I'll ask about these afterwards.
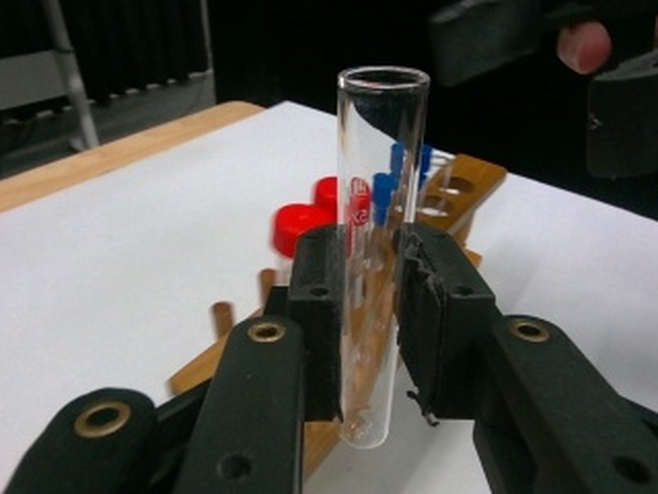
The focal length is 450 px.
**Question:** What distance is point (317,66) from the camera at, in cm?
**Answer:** 120.9 cm

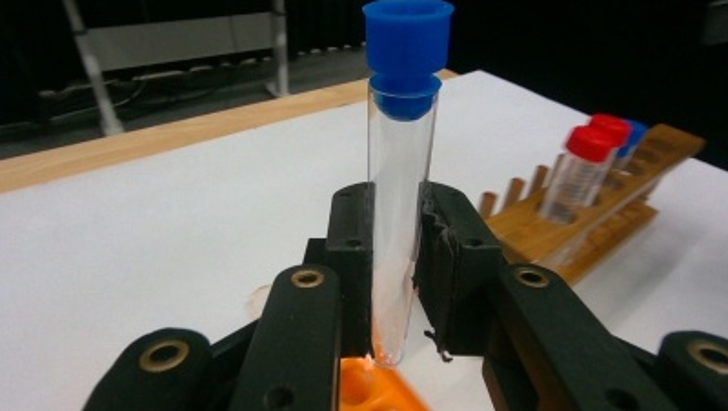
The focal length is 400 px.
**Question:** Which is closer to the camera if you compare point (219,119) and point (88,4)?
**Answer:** point (219,119)

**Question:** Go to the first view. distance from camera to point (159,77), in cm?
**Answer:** 234.7 cm

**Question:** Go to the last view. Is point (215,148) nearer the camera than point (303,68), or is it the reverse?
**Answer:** point (215,148)

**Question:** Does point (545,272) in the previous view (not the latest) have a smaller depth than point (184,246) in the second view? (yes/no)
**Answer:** no

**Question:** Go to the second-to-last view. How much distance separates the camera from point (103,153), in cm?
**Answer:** 50.4 cm

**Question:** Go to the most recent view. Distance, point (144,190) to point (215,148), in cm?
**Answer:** 8.6 cm

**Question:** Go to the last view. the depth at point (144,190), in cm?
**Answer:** 34.1 cm

